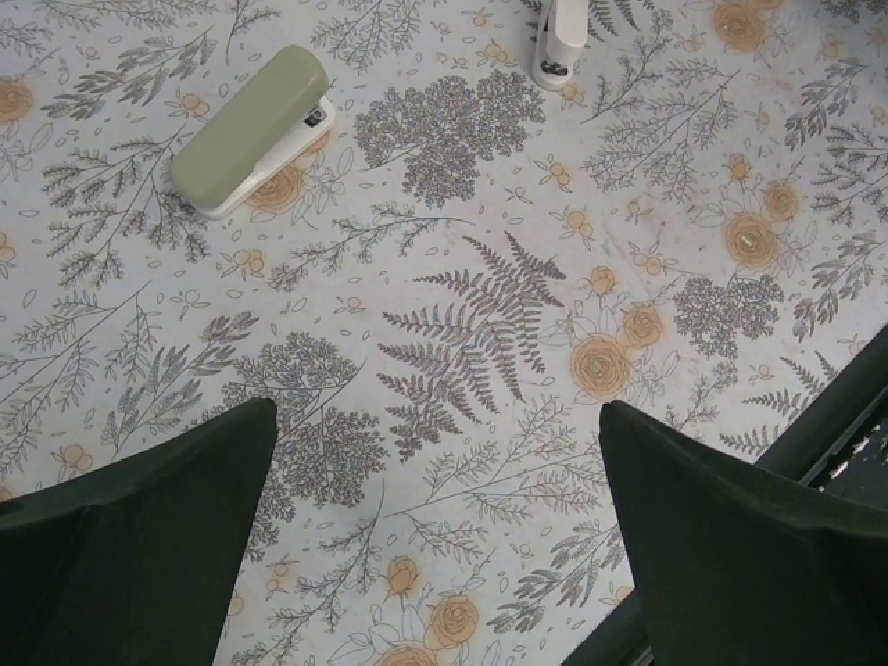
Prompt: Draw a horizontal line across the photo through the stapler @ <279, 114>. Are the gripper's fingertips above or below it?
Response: below

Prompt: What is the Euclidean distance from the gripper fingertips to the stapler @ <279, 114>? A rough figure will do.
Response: ~22 centimetres

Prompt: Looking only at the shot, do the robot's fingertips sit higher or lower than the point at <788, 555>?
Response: higher

